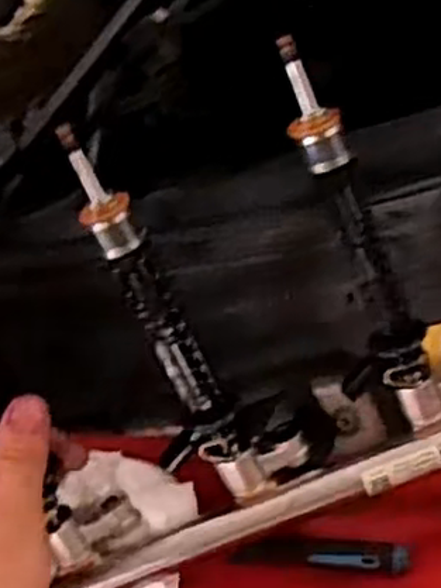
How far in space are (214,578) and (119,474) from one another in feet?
0.227

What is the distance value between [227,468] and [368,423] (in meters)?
0.078

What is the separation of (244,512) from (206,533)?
0.020 metres

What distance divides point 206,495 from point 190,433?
4.3 centimetres

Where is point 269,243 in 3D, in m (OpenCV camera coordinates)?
(0.024, -0.024, 0.434)

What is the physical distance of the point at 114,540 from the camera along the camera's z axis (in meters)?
0.437

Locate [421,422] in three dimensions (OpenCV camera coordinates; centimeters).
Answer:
(9.4, 6.0, 41.4)

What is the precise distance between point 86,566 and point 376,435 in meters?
0.154

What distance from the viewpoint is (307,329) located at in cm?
44.0

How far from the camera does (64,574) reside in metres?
0.438

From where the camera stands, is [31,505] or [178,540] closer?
[31,505]

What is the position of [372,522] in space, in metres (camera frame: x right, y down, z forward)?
(0.072, 0.108, 0.419)

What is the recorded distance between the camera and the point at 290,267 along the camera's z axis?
1.433ft

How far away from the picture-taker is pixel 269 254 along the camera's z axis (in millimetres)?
435

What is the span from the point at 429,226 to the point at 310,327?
7.6cm

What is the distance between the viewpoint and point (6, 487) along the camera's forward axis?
0.380 m

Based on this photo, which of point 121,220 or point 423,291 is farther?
point 423,291

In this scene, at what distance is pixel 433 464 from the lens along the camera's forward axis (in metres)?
0.405

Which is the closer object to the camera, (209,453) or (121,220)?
(121,220)

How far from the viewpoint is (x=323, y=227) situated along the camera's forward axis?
0.436 metres

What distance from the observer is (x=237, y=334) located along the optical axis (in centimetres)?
43.3
